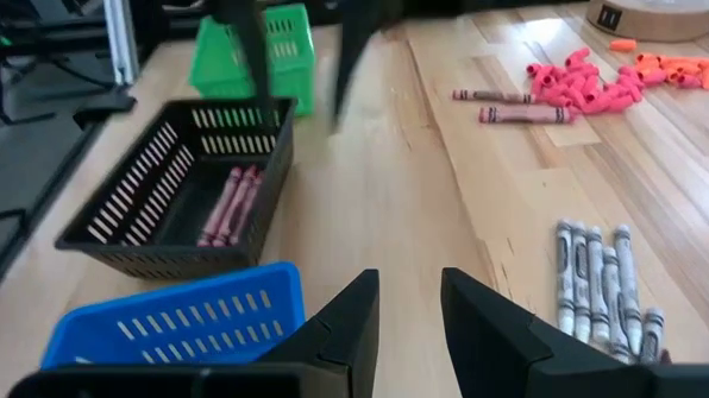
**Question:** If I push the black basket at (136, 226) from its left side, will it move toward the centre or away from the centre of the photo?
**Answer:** toward the centre

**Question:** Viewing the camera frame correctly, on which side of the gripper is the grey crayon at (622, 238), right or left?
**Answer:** right

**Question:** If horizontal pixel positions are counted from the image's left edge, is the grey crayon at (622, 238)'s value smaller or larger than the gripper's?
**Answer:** larger

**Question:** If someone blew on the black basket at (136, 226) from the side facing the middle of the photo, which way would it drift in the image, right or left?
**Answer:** left

